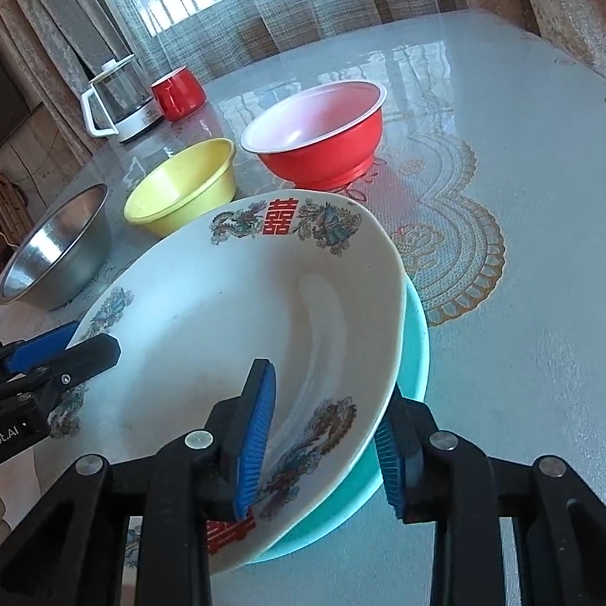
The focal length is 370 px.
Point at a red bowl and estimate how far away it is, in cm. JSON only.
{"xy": [340, 137], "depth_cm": 22.4}
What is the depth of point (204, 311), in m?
0.191
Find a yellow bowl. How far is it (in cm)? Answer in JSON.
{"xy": [193, 194], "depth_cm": 26.0}
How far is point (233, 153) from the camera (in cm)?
28.7
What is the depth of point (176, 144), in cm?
51.1
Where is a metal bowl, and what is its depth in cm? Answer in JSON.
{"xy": [45, 275], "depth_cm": 25.7}
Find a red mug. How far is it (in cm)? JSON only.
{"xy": [179, 93], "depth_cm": 57.8}
